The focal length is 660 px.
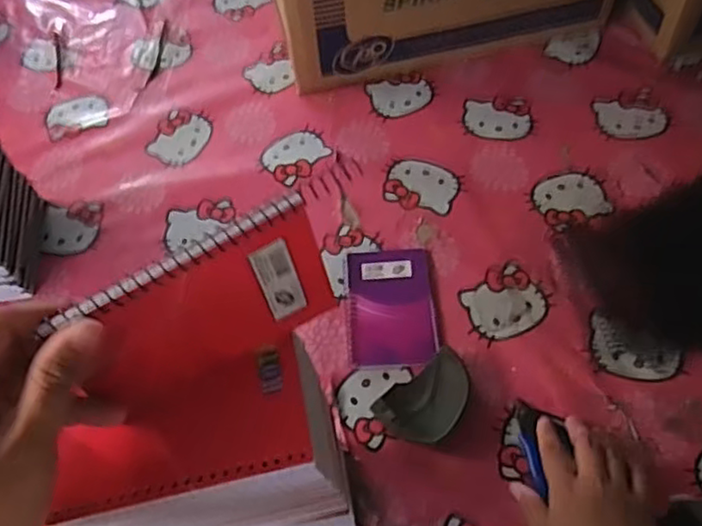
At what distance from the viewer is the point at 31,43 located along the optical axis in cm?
91.0

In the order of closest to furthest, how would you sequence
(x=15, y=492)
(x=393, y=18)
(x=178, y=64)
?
1. (x=15, y=492)
2. (x=393, y=18)
3. (x=178, y=64)

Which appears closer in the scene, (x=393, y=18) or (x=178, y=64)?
(x=393, y=18)

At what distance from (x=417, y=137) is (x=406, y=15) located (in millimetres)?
139

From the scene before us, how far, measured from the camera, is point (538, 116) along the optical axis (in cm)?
78.2

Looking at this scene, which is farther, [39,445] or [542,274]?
[542,274]

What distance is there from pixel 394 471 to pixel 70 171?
0.514 meters

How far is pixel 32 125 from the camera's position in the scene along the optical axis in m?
0.820

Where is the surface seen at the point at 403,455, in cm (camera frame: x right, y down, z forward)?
(4.6, 16.7, 57.5)

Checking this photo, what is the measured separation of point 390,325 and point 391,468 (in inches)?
5.39

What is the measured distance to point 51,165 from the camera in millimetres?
783

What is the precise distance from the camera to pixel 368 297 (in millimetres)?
655

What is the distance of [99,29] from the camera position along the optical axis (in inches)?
36.51

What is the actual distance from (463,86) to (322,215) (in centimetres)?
25.3

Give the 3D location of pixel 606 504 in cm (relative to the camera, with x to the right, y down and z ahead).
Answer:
(18.6, 17.6, 48.2)

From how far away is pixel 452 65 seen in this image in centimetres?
82.8

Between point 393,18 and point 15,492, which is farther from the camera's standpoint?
point 393,18

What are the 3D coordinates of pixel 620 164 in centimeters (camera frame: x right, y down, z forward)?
(29.8, -10.9, 73.1)

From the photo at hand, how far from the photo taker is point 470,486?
0.557m

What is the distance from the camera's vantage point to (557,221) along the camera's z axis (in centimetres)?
70.1

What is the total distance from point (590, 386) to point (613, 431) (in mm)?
43

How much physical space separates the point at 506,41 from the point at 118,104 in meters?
0.502

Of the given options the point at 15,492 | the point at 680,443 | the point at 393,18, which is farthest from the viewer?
the point at 393,18
